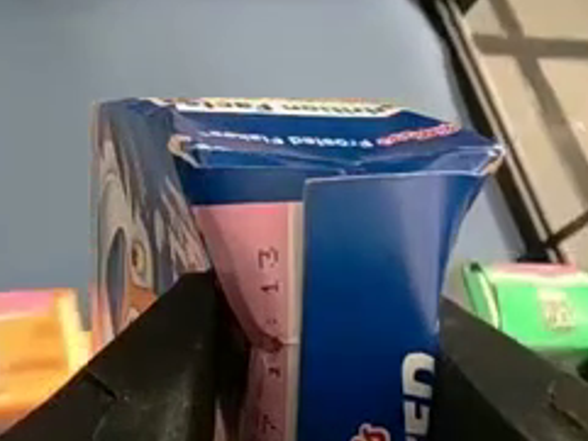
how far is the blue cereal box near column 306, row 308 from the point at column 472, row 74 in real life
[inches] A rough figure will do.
25 in.
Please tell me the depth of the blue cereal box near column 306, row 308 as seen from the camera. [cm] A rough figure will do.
8 cm.
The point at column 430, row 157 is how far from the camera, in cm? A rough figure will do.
9 cm.
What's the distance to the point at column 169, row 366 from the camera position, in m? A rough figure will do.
0.08 m.
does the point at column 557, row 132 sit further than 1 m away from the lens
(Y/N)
Y.
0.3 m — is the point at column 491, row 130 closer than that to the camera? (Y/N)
N.
